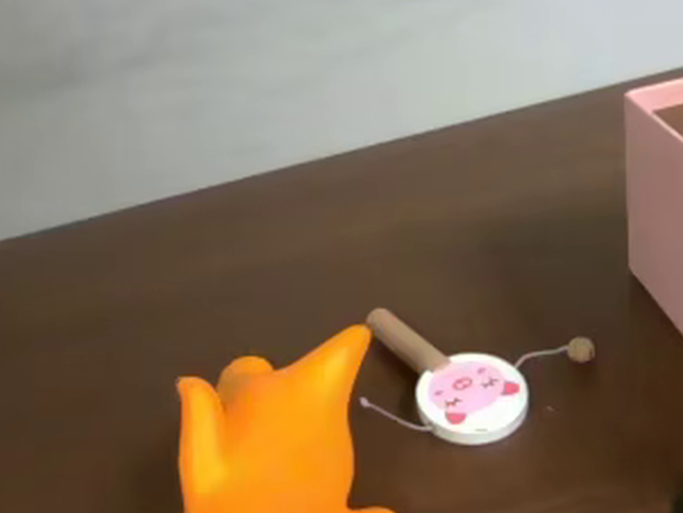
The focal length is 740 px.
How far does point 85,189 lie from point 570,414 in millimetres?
454

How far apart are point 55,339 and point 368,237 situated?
8.45 inches

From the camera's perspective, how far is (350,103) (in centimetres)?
61.0

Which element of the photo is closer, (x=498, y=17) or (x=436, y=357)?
(x=436, y=357)

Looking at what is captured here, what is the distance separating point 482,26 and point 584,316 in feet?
1.001

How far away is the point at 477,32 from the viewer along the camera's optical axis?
1.944 ft

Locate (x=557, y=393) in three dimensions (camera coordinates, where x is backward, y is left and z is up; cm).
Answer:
(-33.4, -9.7, -6.2)

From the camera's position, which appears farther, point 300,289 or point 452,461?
point 300,289

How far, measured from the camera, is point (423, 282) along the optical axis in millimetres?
433

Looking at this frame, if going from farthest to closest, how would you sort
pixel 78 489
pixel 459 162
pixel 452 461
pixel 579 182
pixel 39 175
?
pixel 39 175
pixel 459 162
pixel 579 182
pixel 78 489
pixel 452 461

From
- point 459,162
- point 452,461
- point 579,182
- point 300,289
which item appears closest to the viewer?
point 452,461

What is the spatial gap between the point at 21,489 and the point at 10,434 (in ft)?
0.161

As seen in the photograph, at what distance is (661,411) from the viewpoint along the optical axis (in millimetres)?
310

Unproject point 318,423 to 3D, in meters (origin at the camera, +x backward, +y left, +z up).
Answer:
(-0.283, 0.009, -0.064)

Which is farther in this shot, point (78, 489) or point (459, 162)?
point (459, 162)

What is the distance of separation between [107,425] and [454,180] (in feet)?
0.954

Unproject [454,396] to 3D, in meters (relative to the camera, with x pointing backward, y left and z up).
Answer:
(-0.332, -0.051, -0.063)

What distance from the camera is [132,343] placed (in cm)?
45.0

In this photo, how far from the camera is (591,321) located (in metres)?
0.369

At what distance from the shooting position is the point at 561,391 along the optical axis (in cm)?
33.3

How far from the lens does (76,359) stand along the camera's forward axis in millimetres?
450

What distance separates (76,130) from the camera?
596mm

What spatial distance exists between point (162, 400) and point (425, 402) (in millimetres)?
148
